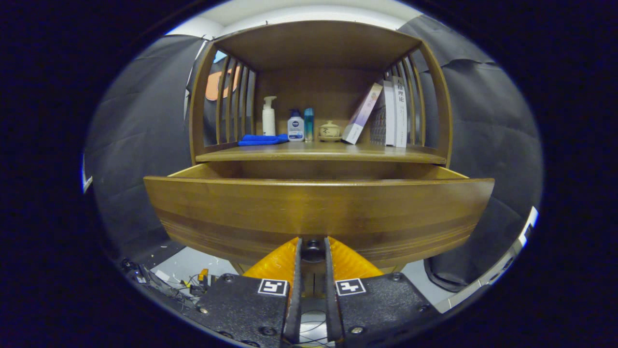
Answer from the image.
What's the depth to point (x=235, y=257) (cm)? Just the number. 16.3
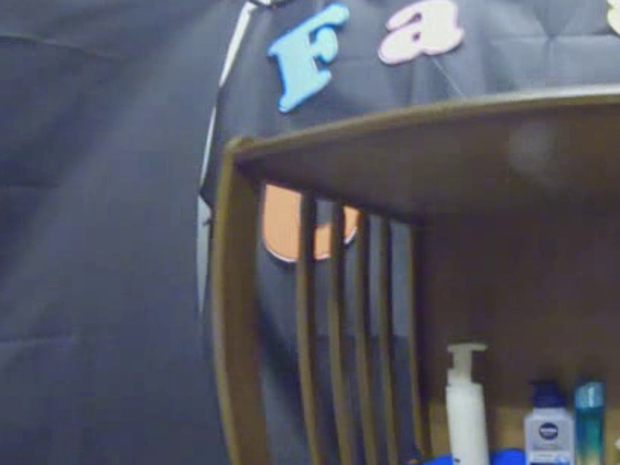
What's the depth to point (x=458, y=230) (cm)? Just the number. 61.7
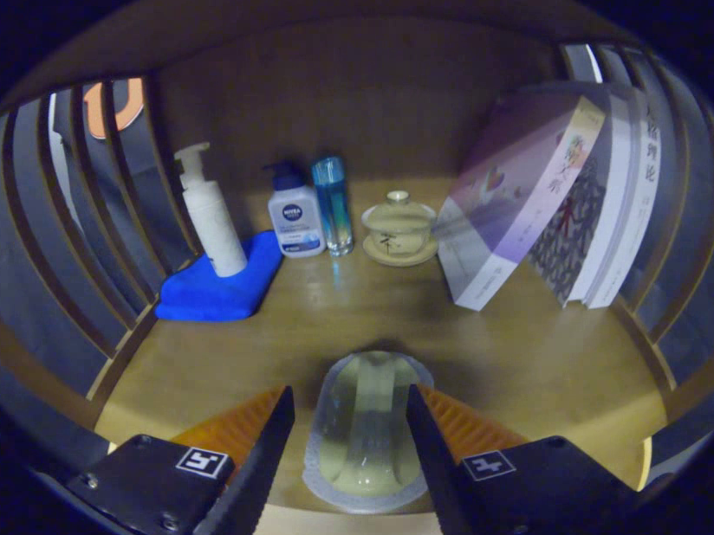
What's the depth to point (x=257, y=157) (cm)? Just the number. 30.1
